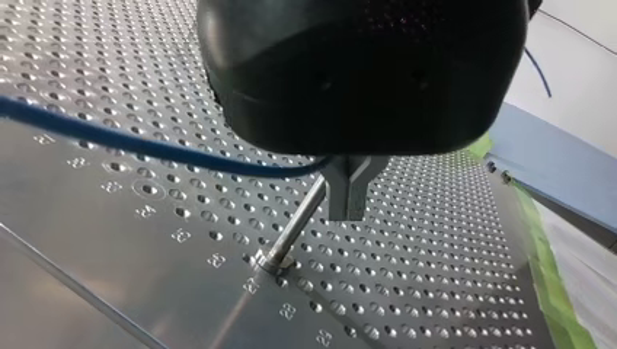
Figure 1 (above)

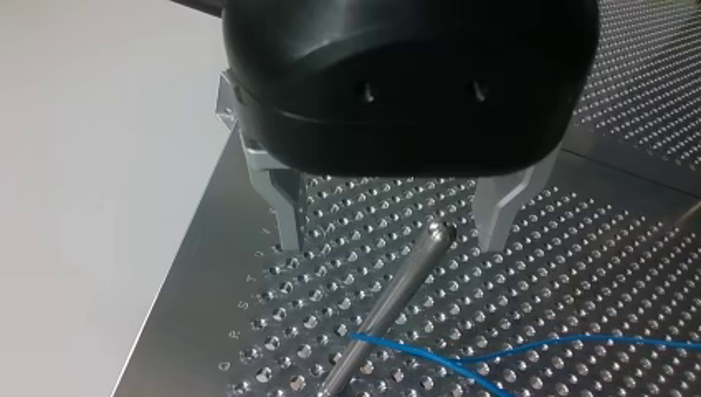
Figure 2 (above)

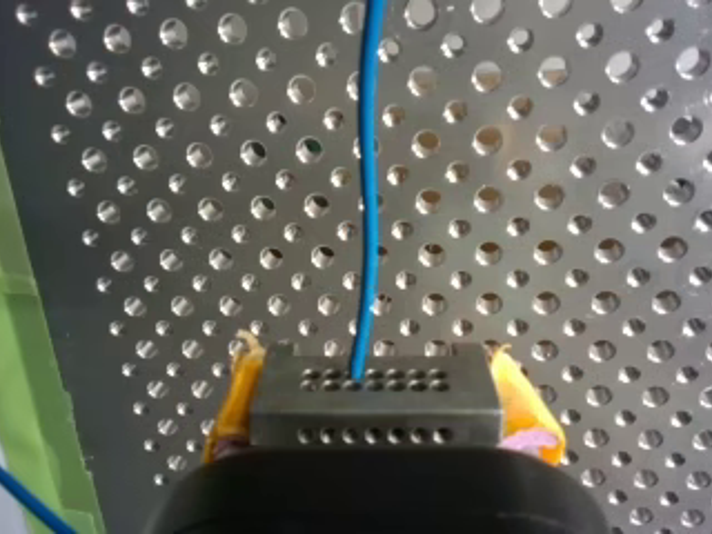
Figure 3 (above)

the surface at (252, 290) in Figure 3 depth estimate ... 10.2 in
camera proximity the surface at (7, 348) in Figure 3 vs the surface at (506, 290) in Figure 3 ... the surface at (506, 290) in Figure 3
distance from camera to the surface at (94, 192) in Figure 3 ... 9.9 in
